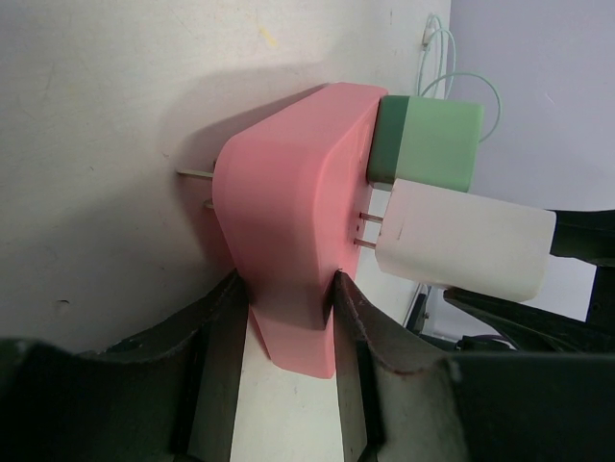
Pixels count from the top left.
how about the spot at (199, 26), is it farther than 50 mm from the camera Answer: yes
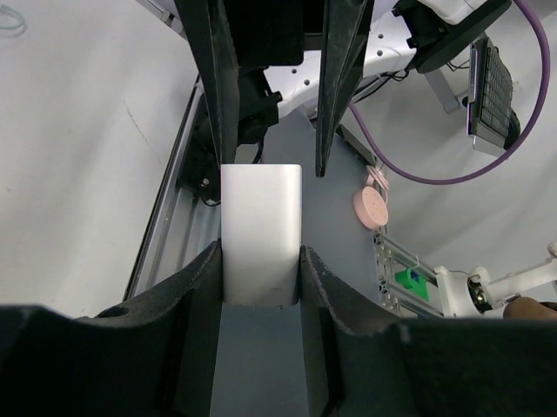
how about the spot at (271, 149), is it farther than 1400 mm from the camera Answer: no
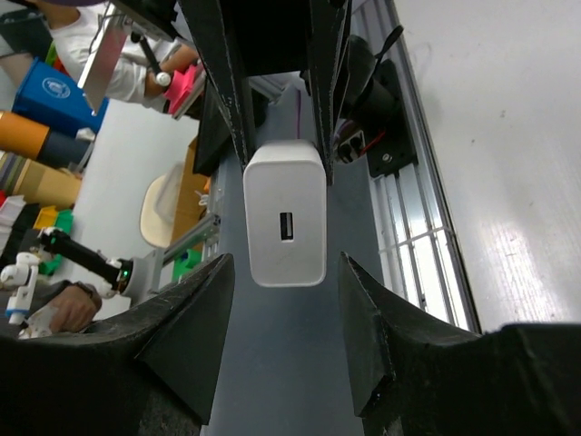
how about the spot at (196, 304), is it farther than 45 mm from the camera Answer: yes
